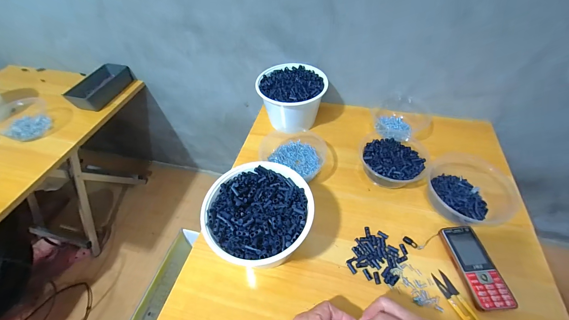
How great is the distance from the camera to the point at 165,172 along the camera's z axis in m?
1.152

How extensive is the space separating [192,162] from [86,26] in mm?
651

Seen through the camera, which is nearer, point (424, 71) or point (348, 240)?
point (348, 240)

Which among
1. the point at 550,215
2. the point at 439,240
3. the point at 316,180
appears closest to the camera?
the point at 439,240

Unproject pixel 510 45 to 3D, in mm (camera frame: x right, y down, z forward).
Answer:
(448, -229, 475)

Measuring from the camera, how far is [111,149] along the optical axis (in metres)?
1.215

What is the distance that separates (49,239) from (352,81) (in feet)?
4.254

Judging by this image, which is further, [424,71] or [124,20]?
[124,20]

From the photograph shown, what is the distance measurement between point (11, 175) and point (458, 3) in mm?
1040

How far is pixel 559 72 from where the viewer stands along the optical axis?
1.599 ft

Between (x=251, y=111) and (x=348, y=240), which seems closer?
(x=348, y=240)

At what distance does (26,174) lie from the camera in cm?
57.3

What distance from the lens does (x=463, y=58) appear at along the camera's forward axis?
514mm

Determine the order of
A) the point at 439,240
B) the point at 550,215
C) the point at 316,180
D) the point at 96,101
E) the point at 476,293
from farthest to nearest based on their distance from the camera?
the point at 550,215
the point at 96,101
the point at 316,180
the point at 439,240
the point at 476,293

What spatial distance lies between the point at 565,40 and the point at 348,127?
418 mm

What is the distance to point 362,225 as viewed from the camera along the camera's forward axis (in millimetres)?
452

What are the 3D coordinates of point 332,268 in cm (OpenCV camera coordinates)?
(8.2, 18.6, 40.9)

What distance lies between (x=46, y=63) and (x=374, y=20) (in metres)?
1.139

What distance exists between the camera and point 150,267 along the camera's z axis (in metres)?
0.933

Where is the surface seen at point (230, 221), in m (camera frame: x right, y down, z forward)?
(-0.081, 0.093, 0.358)

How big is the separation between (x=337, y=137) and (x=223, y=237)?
1.270ft

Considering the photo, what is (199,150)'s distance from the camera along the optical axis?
1083mm

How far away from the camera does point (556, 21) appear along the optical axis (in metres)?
0.424
